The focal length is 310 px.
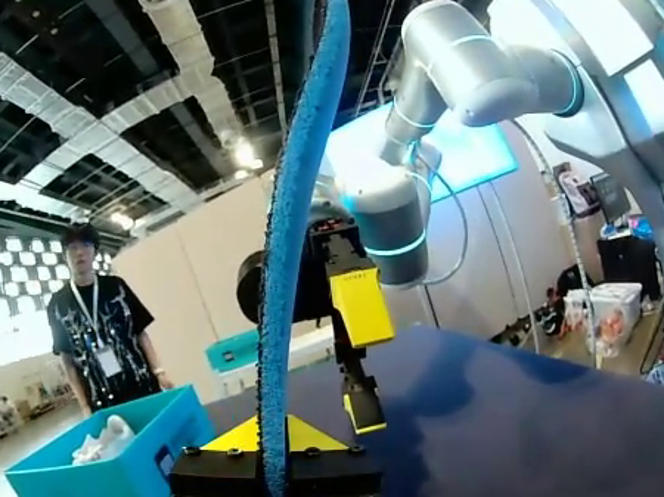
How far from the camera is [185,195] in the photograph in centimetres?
735.8

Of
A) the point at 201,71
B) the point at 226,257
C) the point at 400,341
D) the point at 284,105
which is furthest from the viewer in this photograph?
the point at 284,105

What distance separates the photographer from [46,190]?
16.826 ft

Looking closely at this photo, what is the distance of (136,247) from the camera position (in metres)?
2.265

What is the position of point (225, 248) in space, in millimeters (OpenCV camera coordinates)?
(-795, -11, 2242)

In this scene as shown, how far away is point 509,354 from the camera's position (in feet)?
1.649

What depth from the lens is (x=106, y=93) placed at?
442.7cm

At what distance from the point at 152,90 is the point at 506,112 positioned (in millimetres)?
5991

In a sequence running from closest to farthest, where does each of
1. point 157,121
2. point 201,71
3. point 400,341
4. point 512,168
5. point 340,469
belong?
1. point 340,469
2. point 400,341
3. point 512,168
4. point 201,71
5. point 157,121

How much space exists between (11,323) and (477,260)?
891.0 centimetres

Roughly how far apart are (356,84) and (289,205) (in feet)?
26.996

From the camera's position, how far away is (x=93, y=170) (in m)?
5.837

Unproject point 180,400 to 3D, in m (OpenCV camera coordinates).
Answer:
(-0.286, 0.289, 0.496)

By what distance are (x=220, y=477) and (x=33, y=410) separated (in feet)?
27.030

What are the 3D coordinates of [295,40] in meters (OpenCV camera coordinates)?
(-0.487, -4.163, 5.174)

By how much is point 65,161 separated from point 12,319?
4058mm

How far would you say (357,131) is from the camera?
67.57 inches

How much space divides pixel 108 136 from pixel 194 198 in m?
3.021

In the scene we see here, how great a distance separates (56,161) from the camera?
4479 millimetres

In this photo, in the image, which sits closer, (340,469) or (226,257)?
(340,469)

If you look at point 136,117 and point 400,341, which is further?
point 136,117

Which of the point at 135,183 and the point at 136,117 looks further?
the point at 135,183

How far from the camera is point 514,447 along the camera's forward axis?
0.860 feet
